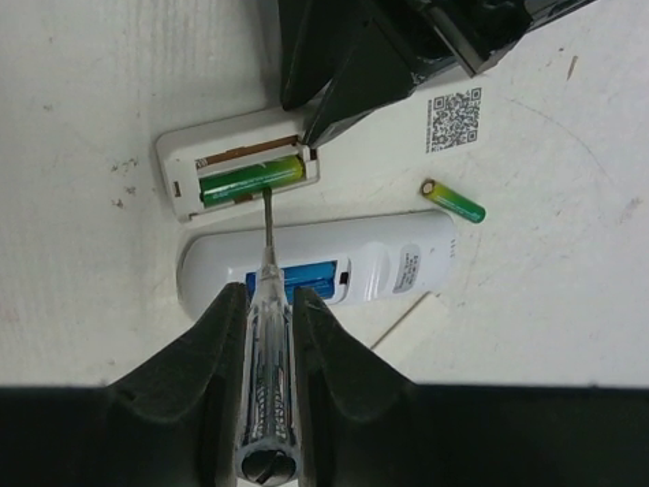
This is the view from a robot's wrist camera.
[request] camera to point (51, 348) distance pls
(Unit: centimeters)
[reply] That's 23.0 cm.
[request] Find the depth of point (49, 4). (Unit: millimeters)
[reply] About 171 mm from the camera.
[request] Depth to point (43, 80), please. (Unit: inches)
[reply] I'd say 7.1 in.
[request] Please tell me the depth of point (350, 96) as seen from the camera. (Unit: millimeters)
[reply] I'd estimate 170 mm.
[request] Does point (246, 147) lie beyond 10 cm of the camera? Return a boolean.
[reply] True
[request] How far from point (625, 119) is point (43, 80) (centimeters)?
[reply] Looks like 31.2 cm.
